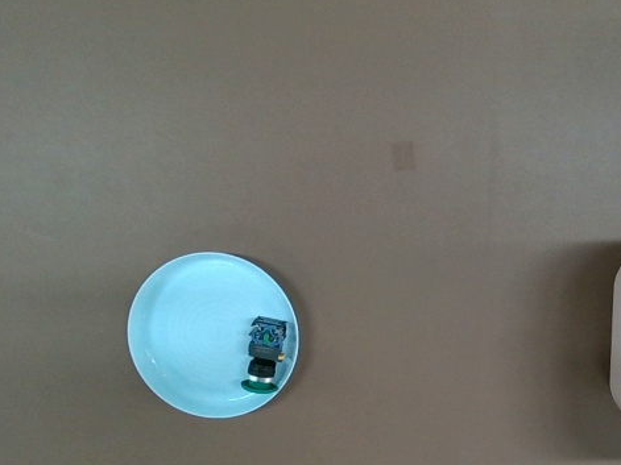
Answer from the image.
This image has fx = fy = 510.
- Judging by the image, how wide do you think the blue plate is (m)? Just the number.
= 0.186
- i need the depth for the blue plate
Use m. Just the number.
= 0.567
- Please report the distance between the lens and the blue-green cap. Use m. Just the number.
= 0.550
